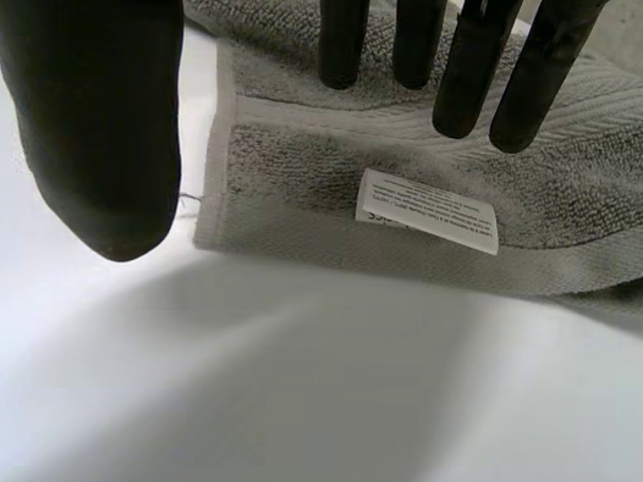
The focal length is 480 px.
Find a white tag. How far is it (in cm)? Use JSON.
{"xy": [390, 200], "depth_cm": 15.3}
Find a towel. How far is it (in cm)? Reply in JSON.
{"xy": [614, 206], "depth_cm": 17.9}
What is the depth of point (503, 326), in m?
0.169
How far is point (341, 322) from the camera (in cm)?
15.5
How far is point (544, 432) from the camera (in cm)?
14.7
